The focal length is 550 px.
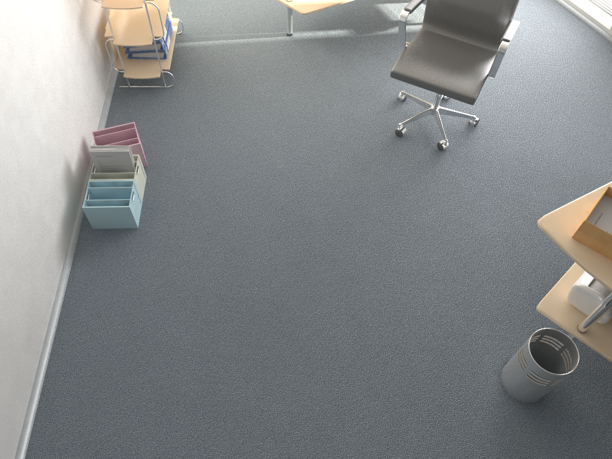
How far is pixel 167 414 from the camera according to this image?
246 cm

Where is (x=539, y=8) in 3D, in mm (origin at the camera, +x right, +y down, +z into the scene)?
(1825, -1730, 4299)

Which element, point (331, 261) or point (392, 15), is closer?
point (331, 261)

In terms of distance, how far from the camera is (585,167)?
11.0ft

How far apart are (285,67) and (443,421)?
2529 mm

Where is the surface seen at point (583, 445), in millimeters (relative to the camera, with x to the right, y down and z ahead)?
(1230, 958, 2423)

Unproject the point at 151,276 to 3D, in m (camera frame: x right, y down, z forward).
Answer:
(-0.81, 0.25, 2.86)

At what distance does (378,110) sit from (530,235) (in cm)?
125

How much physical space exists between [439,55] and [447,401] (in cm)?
186

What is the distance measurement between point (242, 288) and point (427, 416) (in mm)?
1088

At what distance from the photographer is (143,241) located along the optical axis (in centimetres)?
298

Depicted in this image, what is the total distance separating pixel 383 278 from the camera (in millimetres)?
2886

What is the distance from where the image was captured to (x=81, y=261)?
2902mm

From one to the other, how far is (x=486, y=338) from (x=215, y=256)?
1.45m

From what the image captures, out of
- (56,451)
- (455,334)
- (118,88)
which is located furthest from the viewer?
(118,88)

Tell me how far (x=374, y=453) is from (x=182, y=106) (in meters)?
2.41

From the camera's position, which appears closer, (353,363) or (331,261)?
(353,363)

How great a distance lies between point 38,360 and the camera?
2.55 meters

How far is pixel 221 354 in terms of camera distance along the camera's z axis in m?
2.63

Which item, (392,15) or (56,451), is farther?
(392,15)

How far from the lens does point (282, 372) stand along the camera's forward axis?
2584 mm

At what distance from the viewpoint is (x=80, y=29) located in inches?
124

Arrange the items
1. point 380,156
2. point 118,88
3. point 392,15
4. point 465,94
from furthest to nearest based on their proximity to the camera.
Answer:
point 392,15, point 118,88, point 380,156, point 465,94
